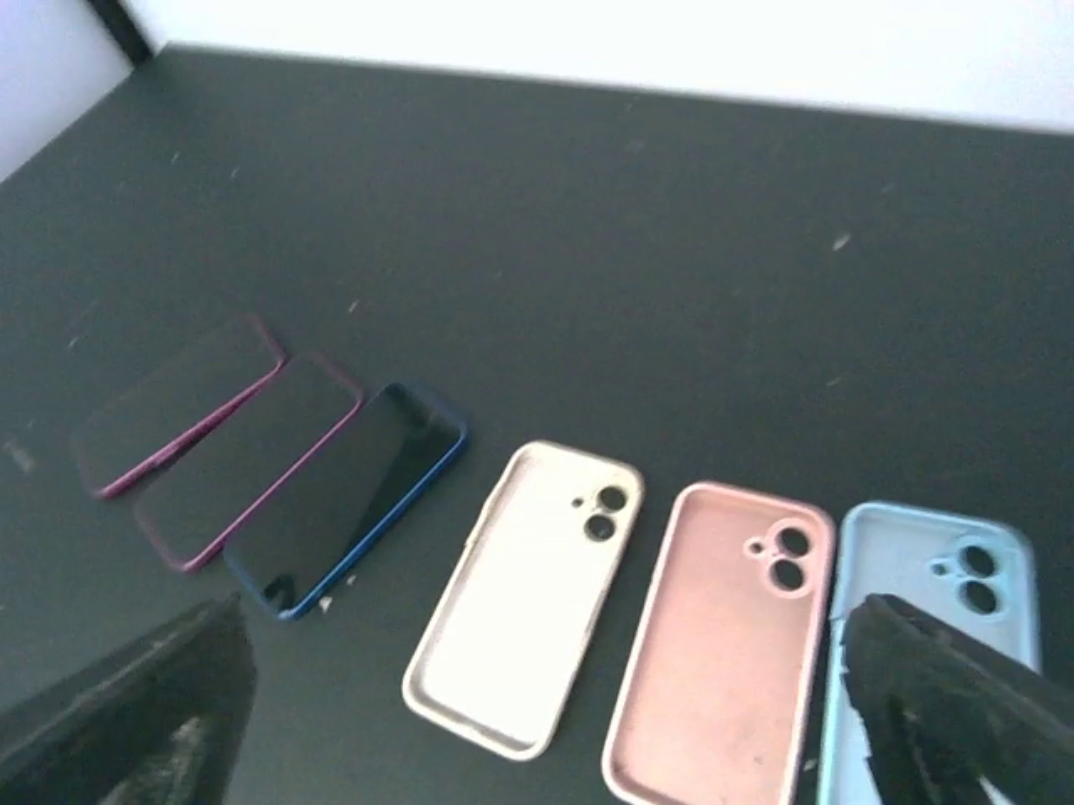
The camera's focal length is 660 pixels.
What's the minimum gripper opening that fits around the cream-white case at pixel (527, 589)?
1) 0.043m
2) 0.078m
2) 0.078m
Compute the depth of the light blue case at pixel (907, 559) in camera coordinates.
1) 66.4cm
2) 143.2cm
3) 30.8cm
3) 30.8cm
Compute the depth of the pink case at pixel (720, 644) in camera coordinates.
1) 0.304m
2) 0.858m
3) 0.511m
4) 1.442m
1) 0.304m
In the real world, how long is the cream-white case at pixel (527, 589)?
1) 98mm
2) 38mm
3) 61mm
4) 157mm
4) 157mm
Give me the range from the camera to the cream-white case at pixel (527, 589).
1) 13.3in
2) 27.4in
1) 13.3in
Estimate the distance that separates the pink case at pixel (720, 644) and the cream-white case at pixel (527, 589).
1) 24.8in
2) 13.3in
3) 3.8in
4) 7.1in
3) 3.8in
